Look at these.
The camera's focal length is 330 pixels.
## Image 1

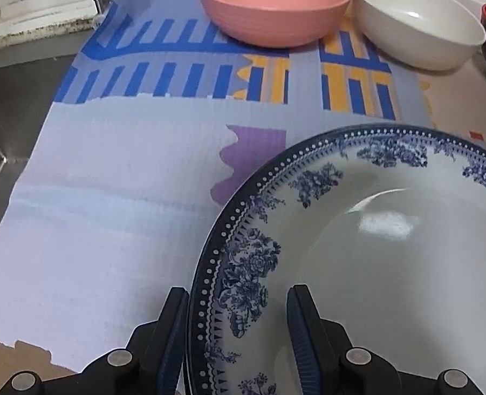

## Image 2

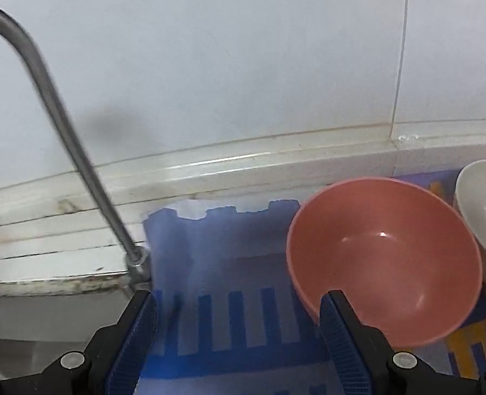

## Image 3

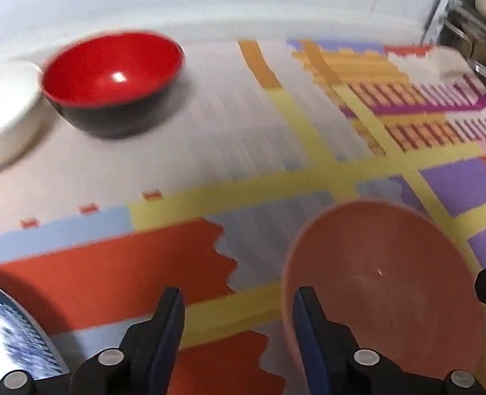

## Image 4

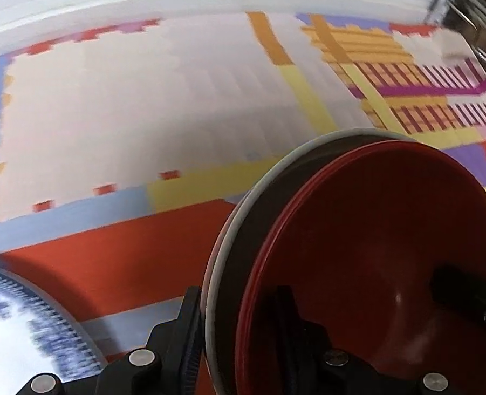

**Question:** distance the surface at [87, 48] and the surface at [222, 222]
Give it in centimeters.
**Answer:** 23.0

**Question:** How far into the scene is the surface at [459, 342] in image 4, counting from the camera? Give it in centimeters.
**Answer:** 11.6

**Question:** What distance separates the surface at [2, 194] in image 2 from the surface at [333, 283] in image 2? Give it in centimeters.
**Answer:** 31.6

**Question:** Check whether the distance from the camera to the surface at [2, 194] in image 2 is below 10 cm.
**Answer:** no

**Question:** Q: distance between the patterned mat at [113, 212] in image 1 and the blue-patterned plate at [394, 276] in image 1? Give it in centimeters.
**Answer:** 15.2

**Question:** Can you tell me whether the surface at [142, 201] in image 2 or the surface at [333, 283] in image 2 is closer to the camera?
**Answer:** surface at [333, 283] in image 2

